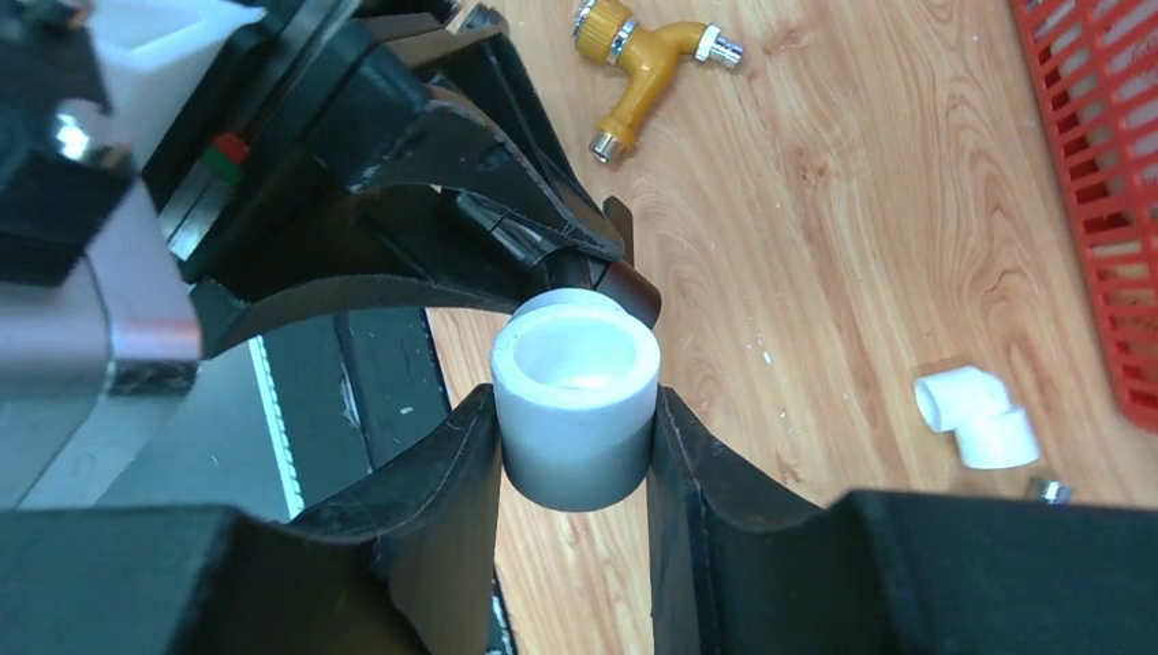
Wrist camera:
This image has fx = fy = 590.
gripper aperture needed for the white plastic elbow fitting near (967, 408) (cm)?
3.7 cm

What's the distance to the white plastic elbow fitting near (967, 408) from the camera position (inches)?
13.1 in

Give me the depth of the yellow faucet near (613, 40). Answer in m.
0.366 m

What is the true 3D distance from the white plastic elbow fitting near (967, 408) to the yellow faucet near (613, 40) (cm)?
30.4 cm

